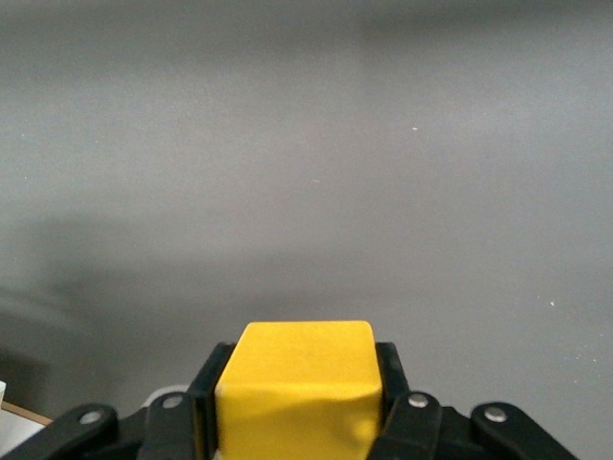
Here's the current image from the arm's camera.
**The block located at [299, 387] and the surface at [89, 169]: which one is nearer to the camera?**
block located at [299, 387]

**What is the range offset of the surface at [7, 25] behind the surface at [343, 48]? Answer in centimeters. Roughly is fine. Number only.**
7

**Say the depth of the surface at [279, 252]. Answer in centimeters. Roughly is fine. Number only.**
52

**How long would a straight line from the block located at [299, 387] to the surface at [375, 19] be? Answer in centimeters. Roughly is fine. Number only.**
43

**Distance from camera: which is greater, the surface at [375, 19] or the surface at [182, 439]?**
surface at [375, 19]

